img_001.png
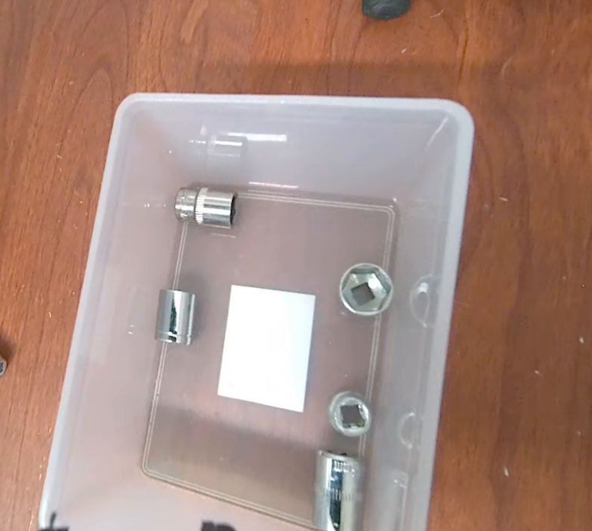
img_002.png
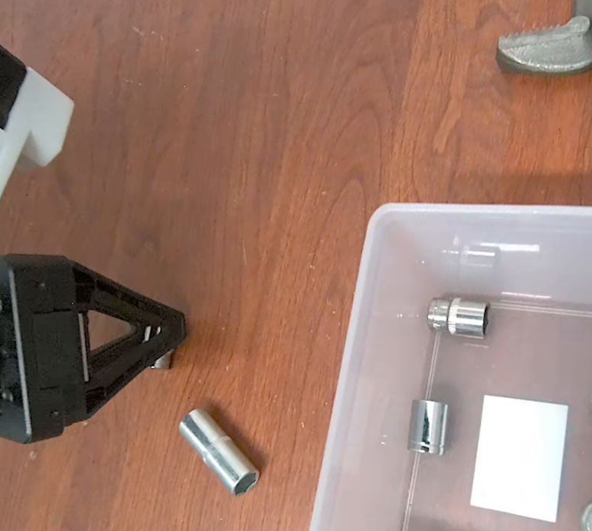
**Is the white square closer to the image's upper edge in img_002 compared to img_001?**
No.

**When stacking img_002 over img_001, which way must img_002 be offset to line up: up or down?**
Up.

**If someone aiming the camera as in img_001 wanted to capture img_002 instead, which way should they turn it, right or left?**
Left.

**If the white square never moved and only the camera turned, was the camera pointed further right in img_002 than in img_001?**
No.

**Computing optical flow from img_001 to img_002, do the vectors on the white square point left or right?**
Right.

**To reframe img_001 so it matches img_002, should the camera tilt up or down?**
Up.

